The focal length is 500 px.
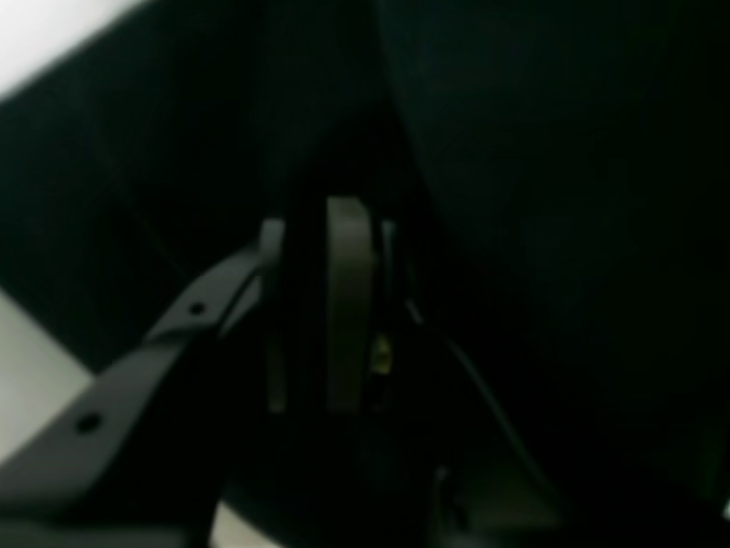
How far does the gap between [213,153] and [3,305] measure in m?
0.07

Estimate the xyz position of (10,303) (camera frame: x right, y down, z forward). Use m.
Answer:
(-0.089, 0.007, 0.117)

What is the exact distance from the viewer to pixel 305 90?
12.7 cm

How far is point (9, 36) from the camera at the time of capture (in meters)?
0.12

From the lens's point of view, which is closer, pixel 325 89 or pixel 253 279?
pixel 253 279

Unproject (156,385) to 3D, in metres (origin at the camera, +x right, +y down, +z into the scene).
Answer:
(-0.028, 0.015, 0.064)

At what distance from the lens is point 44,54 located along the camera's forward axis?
0.13m

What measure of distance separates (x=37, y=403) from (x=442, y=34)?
142 mm

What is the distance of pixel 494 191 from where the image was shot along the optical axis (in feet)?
0.44

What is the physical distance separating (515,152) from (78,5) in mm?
126

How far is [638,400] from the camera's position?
137 mm

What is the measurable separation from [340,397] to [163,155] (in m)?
0.07

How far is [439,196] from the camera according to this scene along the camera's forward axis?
13.1 cm

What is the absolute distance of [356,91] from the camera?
5.06 inches

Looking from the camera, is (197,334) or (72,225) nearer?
(197,334)

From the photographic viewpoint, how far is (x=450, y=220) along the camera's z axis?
5.16 inches

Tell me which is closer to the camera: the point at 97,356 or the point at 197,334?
the point at 197,334

